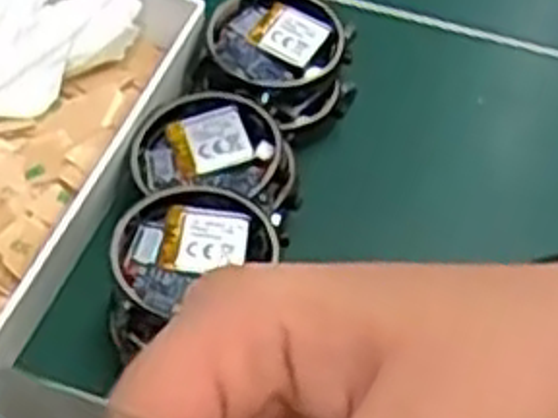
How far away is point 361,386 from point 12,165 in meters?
0.173

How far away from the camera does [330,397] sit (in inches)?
8.08

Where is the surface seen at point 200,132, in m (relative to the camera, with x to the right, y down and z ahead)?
(-0.024, -0.023, 0.342)

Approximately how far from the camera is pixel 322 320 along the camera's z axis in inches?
8.09

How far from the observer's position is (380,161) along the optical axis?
0.397 metres

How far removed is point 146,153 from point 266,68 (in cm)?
5.4

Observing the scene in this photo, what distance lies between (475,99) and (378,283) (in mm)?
184

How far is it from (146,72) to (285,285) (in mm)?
183

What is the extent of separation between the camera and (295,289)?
210mm

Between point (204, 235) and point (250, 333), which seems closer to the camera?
point (250, 333)

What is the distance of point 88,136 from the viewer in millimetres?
358

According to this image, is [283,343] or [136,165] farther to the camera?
[136,165]

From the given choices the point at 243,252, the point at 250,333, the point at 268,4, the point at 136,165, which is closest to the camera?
the point at 250,333

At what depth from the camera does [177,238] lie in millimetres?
306

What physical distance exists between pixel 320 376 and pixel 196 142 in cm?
14.7

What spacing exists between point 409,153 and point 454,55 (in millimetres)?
37

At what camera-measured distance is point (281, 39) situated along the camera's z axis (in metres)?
0.376

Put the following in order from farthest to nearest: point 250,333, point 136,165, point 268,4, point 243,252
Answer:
point 268,4 > point 136,165 > point 243,252 > point 250,333

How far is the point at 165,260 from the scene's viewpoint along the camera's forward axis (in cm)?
30.3

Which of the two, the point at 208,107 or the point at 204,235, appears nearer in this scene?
the point at 204,235

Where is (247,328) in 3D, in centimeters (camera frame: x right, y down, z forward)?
(-0.6, 2.2, 20.6)

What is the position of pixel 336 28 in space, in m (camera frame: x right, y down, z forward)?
(0.019, -0.060, 0.379)

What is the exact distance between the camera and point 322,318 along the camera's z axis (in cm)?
20.6
